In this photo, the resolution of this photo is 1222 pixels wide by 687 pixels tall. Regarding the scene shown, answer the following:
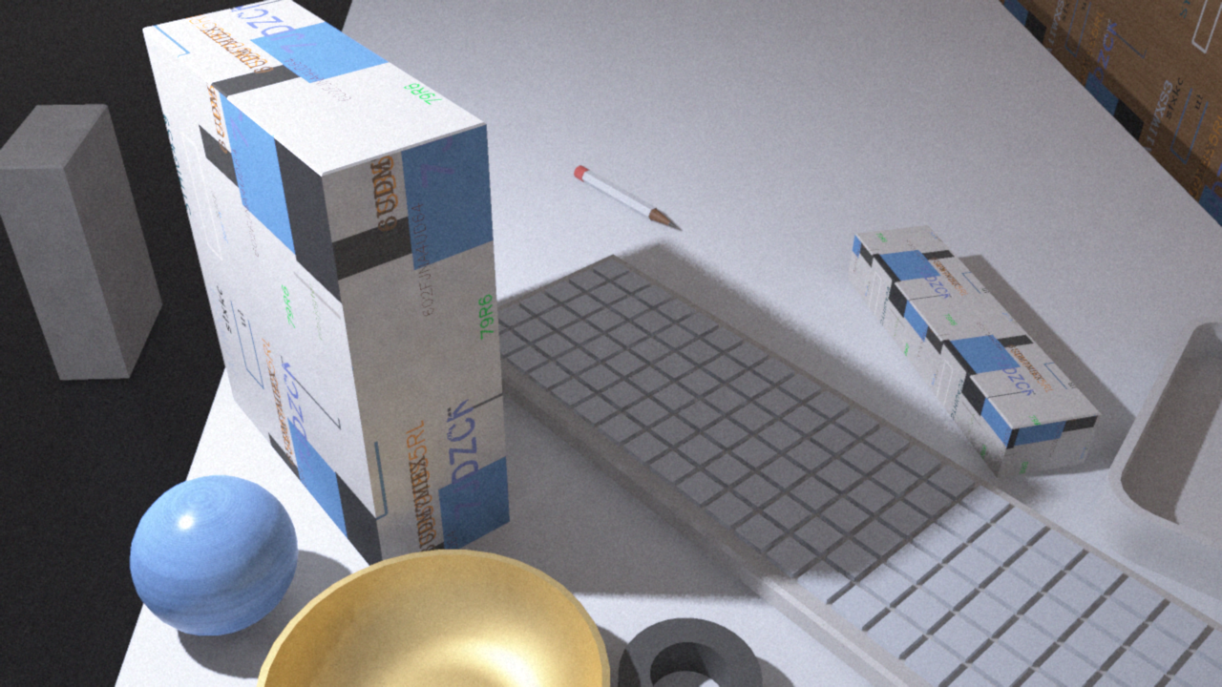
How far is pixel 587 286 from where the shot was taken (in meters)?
0.666

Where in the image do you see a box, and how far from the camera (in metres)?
[972,353], 0.589 metres

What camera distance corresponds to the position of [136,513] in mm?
1743

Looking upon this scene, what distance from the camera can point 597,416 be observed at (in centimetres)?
57.0

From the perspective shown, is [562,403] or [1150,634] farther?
[562,403]

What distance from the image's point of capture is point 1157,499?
1.794 ft

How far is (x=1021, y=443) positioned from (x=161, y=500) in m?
0.398

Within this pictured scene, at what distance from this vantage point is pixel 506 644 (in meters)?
0.464

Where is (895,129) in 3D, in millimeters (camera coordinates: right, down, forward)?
(226, -170, 883)

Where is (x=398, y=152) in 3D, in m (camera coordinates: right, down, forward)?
(-0.075, -0.067, 0.390)

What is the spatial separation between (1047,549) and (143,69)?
315.2 centimetres

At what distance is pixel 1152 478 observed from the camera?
559 millimetres

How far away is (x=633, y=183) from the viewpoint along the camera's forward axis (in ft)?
2.643

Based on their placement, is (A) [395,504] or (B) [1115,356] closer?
(A) [395,504]

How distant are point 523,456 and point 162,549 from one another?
0.188 metres

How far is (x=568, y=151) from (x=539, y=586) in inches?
17.99

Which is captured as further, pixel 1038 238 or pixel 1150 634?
pixel 1038 238

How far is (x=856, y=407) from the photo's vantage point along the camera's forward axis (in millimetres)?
583
